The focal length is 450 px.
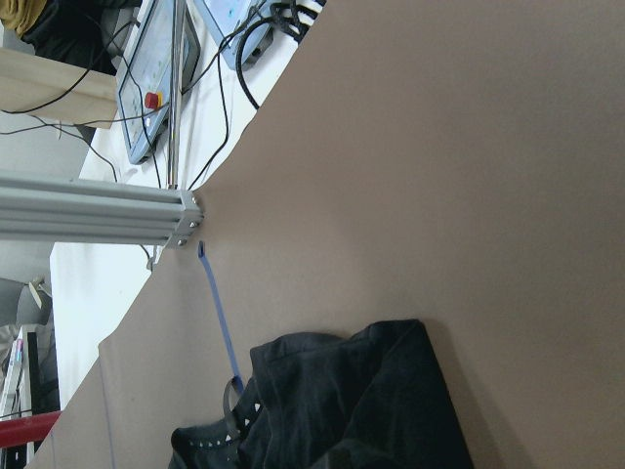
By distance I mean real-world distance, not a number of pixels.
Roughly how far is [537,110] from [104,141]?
1151 mm

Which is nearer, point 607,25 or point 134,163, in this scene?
point 607,25

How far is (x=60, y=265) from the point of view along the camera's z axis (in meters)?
1.489

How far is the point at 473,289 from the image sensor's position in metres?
0.245

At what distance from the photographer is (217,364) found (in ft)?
1.458

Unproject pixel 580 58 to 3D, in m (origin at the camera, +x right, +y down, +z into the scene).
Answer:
(0.124, -0.081, 0.209)

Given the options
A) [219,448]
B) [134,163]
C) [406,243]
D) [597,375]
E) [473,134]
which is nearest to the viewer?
[597,375]

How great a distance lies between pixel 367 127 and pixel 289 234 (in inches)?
4.35

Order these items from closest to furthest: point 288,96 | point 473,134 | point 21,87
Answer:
point 473,134
point 288,96
point 21,87

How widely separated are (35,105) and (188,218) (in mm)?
790

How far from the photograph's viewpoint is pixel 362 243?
0.307 m

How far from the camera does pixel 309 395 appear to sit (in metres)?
0.327

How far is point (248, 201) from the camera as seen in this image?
0.418m

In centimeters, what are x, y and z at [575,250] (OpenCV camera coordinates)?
(12.0, 0.8, 20.7)

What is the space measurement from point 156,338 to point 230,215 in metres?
0.225

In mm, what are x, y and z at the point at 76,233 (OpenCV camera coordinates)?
(-219, 0, 418)

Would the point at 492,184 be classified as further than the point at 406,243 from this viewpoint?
No

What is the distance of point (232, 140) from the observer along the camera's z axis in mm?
654

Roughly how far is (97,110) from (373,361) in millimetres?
1037

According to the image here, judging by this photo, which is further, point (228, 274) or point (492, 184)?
point (228, 274)

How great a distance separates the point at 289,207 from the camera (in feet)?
1.216

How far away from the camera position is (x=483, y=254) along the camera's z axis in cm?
24.1

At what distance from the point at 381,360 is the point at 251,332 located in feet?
0.529
